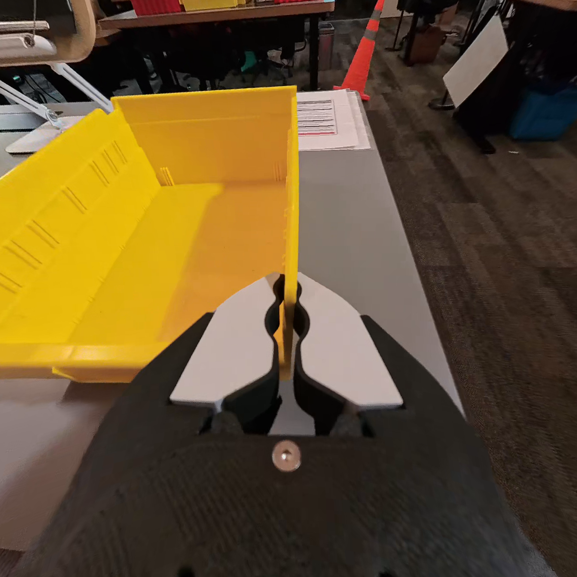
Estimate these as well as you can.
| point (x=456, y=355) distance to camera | 901 mm. |
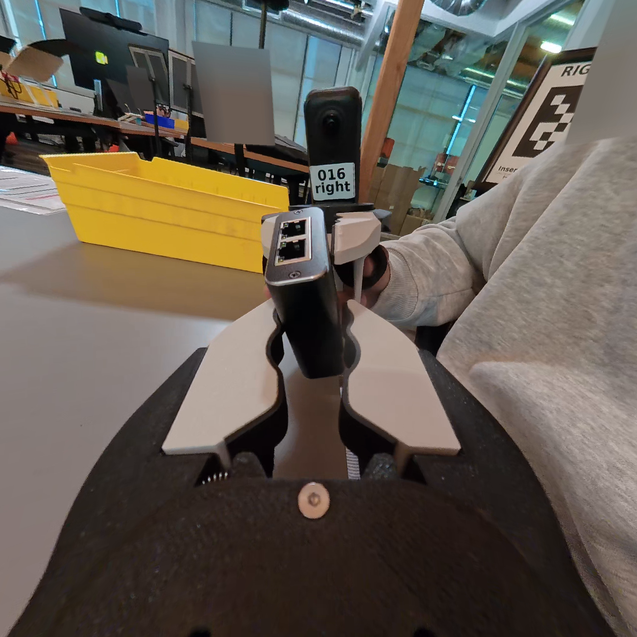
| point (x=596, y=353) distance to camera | 186 mm. |
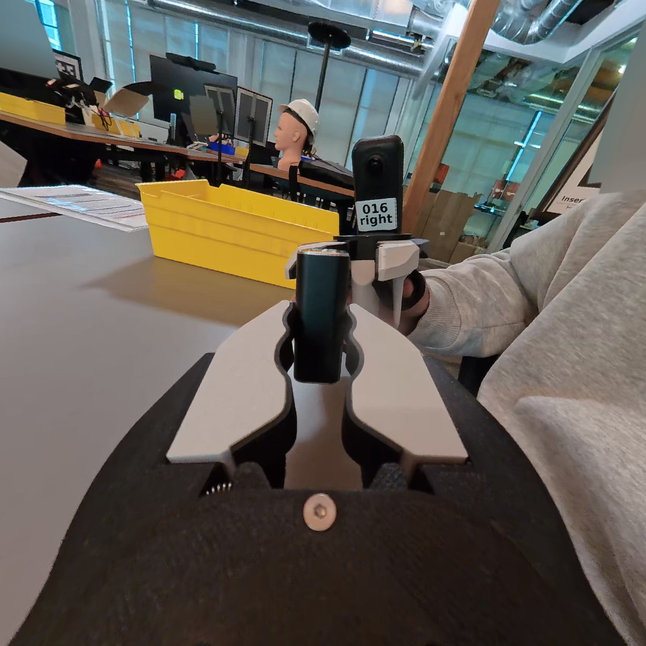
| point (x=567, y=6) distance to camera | 2432 mm. |
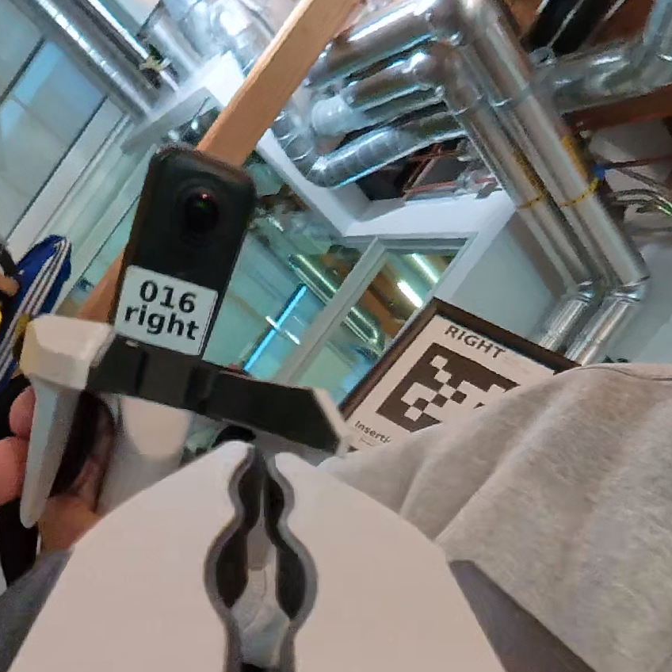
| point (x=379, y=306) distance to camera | 5102 mm. |
